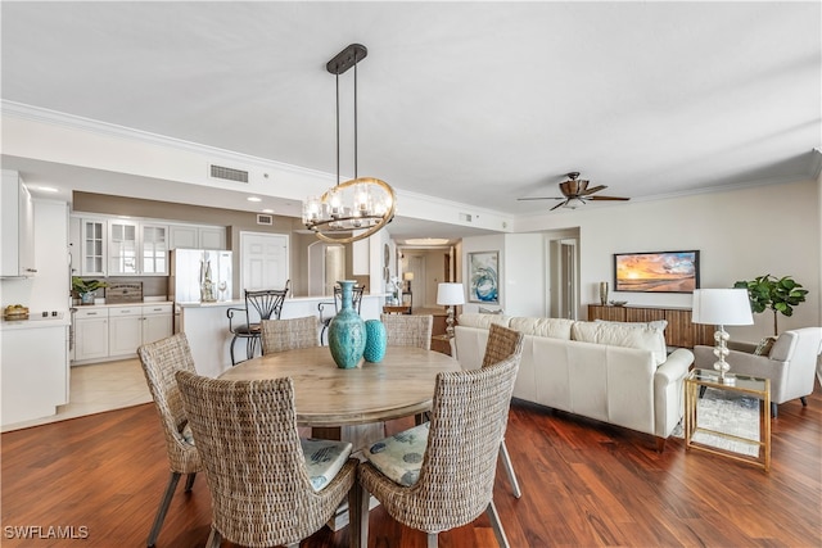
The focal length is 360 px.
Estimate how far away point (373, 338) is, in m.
2.25
